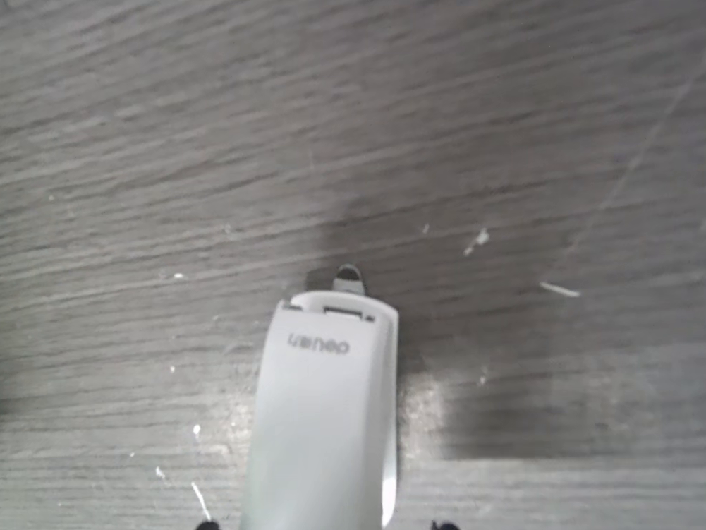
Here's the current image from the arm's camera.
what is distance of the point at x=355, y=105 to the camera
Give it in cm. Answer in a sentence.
The camera sees the point at x=355, y=105 at a depth of 8.9 centimetres.
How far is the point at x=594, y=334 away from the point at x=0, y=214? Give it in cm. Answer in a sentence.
The straight-line distance between the point at x=594, y=334 and the point at x=0, y=214 is 14.0 centimetres.
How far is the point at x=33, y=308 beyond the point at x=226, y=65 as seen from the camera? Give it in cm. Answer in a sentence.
The extra depth of the point at x=33, y=308 over the point at x=226, y=65 is 3.2 centimetres.
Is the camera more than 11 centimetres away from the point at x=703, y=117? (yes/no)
no
